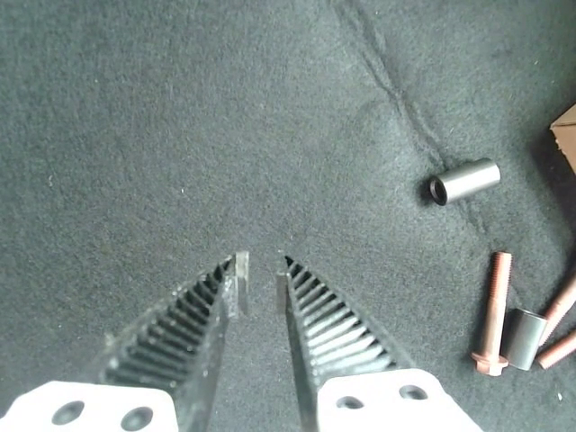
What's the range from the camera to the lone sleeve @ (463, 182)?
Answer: ~21.1 centimeters.
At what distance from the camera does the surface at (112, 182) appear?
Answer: ~20.3 centimeters.
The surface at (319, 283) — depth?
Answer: ~11.4 centimeters.
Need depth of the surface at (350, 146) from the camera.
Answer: ~21.6 centimeters.
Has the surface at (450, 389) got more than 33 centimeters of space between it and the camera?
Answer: No.
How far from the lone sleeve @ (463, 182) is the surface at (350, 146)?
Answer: ~6.0 centimeters.
